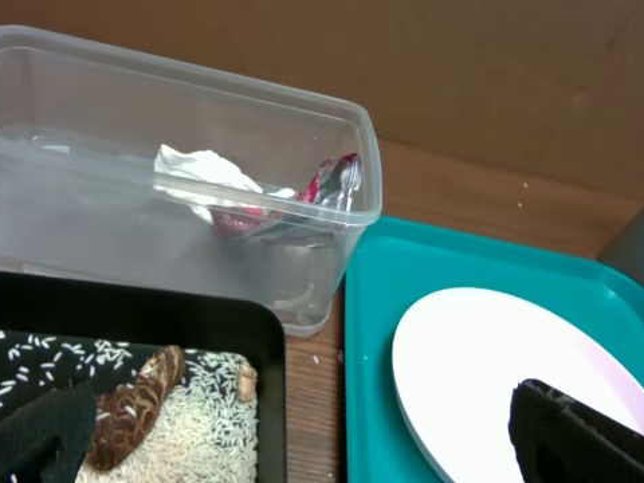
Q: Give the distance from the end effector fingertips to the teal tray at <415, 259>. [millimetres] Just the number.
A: 323
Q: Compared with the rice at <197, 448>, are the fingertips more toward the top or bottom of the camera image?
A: top
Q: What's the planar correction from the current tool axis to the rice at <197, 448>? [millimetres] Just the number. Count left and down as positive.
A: [+55, +123]
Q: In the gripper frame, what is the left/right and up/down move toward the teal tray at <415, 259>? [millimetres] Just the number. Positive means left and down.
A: [-102, +118]
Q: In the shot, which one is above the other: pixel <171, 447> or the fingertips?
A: the fingertips
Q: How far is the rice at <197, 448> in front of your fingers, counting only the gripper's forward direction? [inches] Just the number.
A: 3.3
